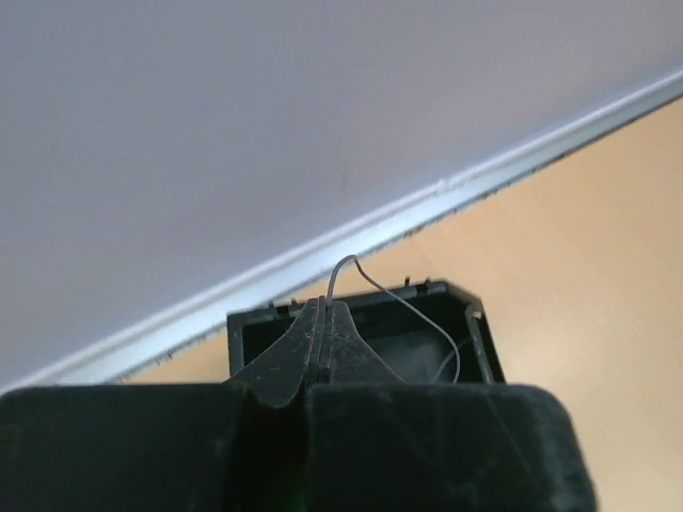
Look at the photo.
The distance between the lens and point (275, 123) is 0.23 metres.
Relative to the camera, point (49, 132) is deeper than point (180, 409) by 0.14 metres.
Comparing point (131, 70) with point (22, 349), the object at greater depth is point (22, 349).
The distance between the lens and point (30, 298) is 0.25 metres.
